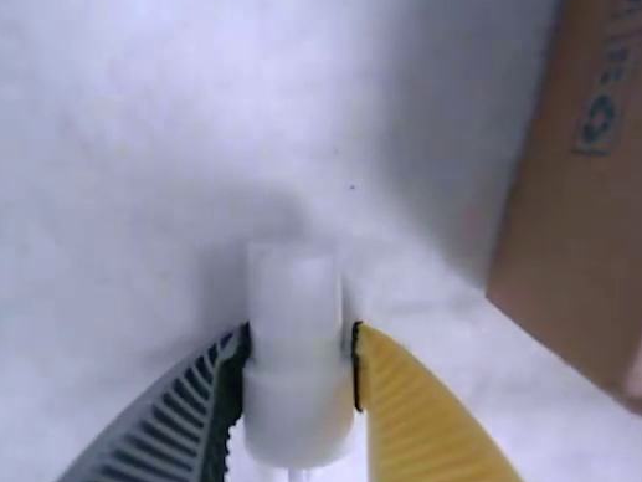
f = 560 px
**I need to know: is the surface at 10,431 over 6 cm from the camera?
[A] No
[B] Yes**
B

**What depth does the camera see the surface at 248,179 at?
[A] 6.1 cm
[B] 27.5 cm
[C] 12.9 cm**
C

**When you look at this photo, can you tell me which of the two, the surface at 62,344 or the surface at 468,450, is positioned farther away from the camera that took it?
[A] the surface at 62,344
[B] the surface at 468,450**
A

